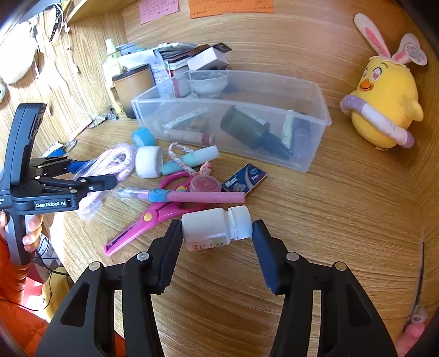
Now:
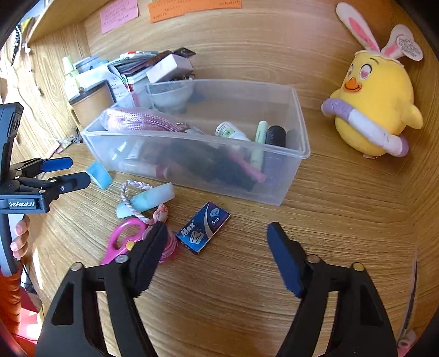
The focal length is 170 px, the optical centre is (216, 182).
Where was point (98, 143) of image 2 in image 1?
[146, 111]
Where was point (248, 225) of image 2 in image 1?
[281, 183]
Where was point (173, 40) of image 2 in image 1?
[211, 36]
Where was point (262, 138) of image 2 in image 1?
[291, 122]
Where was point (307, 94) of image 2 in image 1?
[329, 93]
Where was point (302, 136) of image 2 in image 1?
[325, 112]
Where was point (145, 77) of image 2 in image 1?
[186, 65]
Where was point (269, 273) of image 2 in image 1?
[300, 222]
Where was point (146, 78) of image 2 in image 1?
[186, 66]
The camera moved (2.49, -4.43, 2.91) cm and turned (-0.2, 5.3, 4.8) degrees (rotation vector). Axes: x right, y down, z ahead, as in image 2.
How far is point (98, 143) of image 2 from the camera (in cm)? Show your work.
In image 1: (146, 111)
Lens distortion: too large to triangulate
Estimated depth ≈ 17.3 cm
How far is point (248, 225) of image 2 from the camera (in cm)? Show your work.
In image 1: (281, 183)
Lens distortion: small
With the camera's turn undone = (281, 183) rotated by (0.2, -5.3, -4.8) degrees = (263, 178)
Shift in y = 178 − 225 = -47 px
Pixels from centre = 178 − 182 = -4 px
Depth = (focal length × move down − pixels from centre × move ahead) / shift = (170 × (-4.43) − (-4) × 2.91) / (-47) = (-753.1 − (-11.64)) / (-47) = -741.46 / (-47) = 15.8 cm
